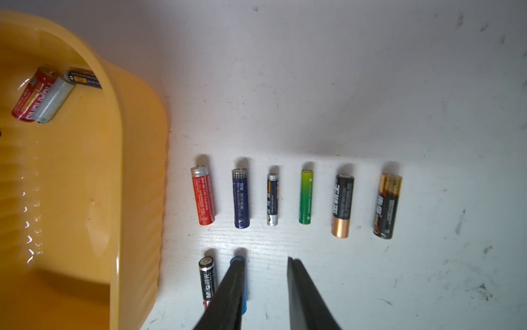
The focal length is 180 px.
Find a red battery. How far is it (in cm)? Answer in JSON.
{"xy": [200, 172], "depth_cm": 15.2}
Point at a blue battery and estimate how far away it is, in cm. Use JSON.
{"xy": [242, 221], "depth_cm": 15.6}
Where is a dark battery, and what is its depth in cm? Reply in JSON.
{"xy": [390, 181], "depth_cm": 14.4}
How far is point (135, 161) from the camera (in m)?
0.11
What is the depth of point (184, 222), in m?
0.17
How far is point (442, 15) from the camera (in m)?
0.14
